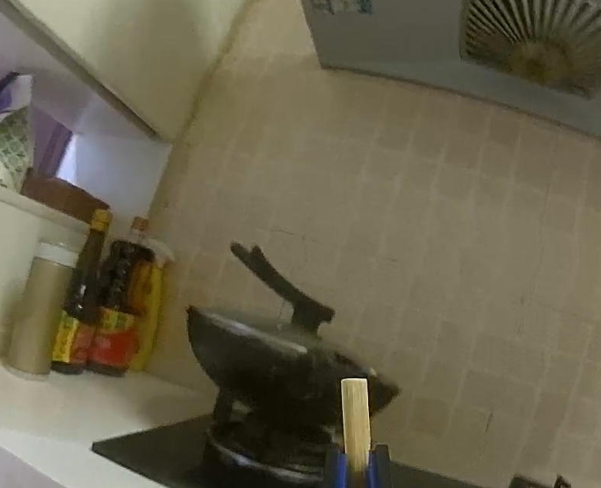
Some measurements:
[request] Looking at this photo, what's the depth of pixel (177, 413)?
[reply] Maybe 69.0 cm.
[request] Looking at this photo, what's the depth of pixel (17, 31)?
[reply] Maybe 61.9 cm.
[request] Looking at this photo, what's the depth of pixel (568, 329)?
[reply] Maybe 80.5 cm.
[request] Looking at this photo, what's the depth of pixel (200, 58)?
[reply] Maybe 105.0 cm.
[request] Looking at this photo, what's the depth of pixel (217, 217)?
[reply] Maybe 101.4 cm.
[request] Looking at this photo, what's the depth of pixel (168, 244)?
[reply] Maybe 102.5 cm.
